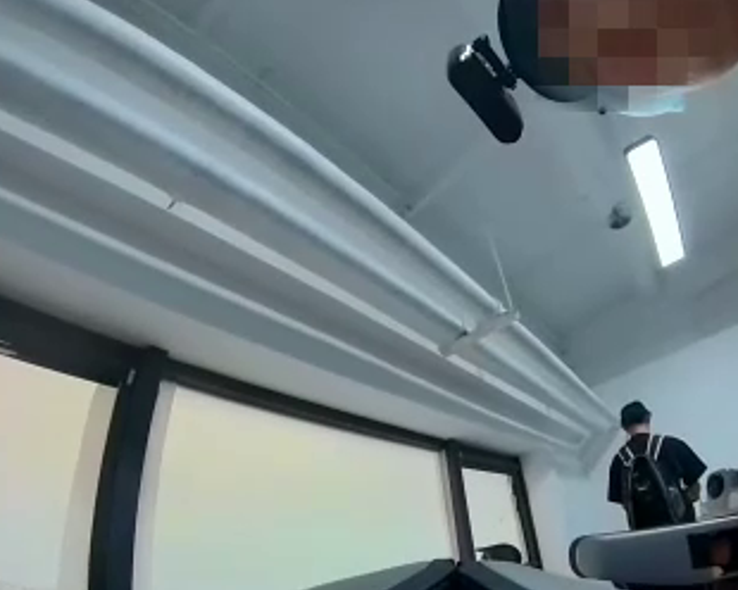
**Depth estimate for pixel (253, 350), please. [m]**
The depth is 1.27 m.

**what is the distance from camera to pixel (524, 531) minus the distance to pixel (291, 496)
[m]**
By about 0.73 m.

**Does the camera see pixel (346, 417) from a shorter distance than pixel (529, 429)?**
Yes

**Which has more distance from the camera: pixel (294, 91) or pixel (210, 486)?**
I think pixel (294, 91).

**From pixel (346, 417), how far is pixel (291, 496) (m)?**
Approximately 0.47 m.

